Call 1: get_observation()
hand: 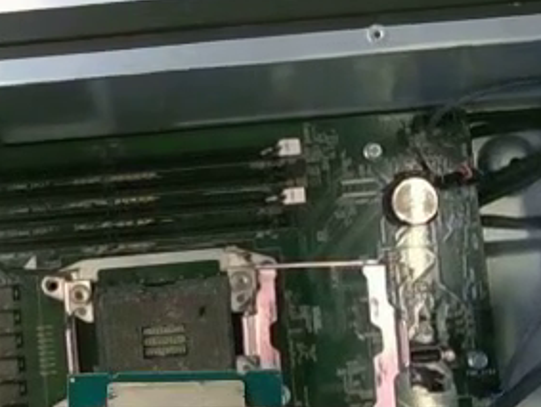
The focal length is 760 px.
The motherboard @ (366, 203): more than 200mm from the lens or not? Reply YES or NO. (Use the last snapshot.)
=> YES
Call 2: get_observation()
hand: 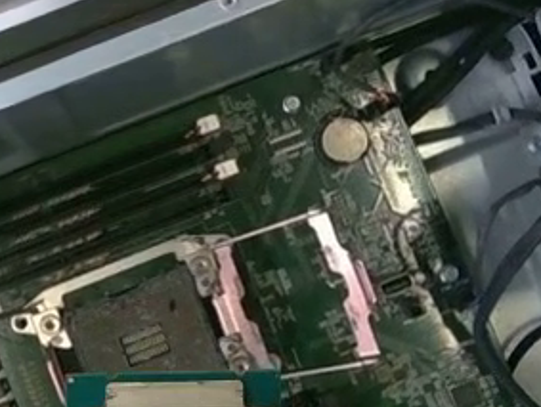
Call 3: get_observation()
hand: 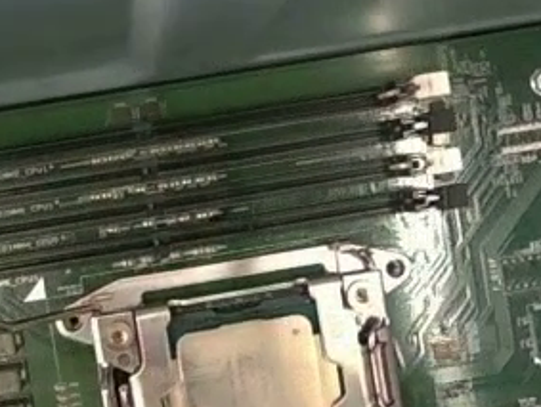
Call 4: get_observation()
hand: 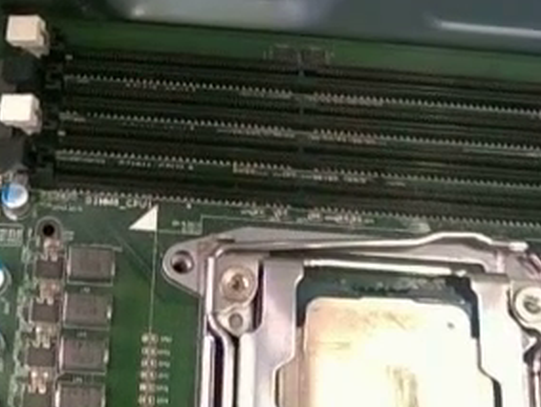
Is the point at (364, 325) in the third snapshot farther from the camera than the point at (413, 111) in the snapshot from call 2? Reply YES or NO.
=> NO
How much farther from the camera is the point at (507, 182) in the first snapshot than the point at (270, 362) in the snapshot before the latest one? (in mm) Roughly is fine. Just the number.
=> 152
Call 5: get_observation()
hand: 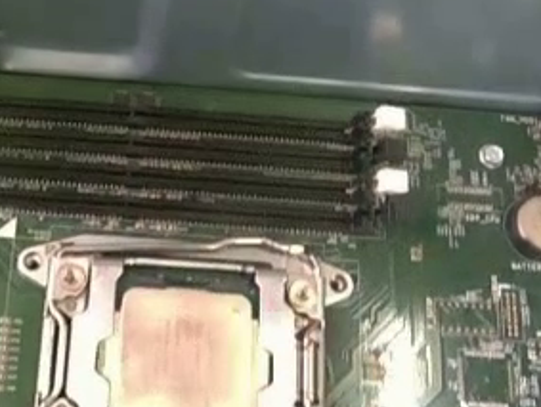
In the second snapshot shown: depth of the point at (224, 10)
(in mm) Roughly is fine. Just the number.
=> 191
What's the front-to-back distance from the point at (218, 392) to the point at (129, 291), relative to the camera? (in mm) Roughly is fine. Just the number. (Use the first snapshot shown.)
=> 159
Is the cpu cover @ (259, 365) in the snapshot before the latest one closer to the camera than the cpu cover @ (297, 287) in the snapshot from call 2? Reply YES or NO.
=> YES
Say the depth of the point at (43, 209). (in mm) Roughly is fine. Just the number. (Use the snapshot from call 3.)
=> 207
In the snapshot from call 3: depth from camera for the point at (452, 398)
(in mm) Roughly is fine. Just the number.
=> 233
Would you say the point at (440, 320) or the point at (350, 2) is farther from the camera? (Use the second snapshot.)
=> point at (440, 320)
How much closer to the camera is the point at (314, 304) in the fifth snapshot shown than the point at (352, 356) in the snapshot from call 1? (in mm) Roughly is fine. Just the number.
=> 109
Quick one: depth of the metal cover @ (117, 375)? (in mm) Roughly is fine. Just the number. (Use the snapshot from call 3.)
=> 211
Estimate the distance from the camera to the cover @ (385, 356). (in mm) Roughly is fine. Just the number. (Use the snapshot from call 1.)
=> 343
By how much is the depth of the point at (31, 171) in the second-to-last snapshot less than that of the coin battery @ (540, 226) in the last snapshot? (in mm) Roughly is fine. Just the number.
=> 88
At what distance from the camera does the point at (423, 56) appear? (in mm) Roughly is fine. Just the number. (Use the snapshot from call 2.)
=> 372
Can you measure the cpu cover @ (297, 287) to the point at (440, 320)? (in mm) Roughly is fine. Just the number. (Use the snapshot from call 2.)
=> 64
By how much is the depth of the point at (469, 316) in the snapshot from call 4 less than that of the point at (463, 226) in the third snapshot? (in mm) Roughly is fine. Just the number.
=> 47
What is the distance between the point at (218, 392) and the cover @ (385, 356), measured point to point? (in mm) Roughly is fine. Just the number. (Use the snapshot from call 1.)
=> 189
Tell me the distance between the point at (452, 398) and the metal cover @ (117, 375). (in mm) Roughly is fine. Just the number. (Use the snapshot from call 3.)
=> 97
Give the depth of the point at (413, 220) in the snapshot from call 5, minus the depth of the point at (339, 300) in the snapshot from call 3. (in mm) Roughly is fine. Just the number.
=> 35
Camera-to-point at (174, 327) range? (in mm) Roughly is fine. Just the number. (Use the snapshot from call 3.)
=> 211
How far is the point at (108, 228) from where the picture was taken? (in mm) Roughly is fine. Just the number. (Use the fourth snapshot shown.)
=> 178
